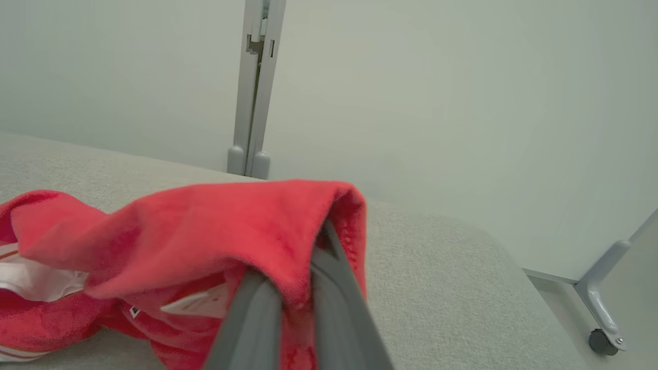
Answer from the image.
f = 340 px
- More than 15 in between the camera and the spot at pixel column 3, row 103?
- yes
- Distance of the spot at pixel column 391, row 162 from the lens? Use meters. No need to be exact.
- ~0.83 m
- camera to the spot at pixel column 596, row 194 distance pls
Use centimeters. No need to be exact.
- ~85 cm
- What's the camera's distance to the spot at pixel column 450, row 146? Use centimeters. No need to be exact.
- ~80 cm
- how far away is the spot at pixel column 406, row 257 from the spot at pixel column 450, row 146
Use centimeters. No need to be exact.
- ~45 cm
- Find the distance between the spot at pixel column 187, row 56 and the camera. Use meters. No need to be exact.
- ~0.70 m
